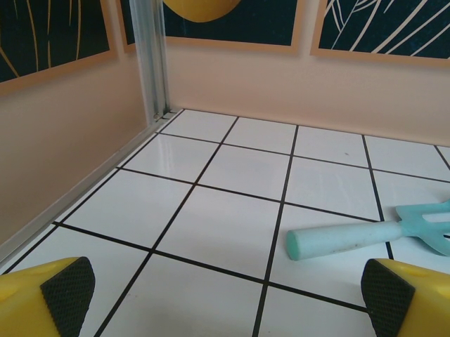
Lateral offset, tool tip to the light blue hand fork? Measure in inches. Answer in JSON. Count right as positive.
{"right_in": 2.6}

